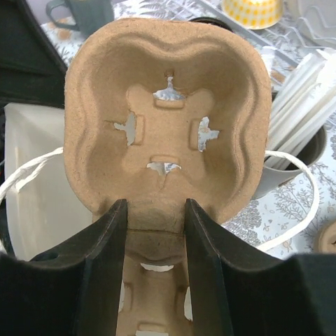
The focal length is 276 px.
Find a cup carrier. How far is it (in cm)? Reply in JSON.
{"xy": [162, 119], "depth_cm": 18.0}
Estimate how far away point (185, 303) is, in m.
0.18
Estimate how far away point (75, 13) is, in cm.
47.8
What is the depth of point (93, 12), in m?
0.47
